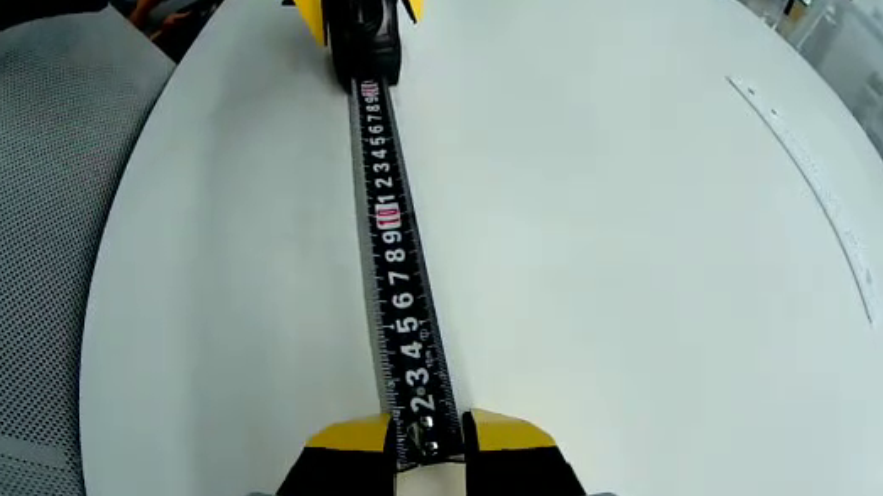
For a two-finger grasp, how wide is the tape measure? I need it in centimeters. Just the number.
2.4

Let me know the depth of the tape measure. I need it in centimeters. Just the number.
11.4

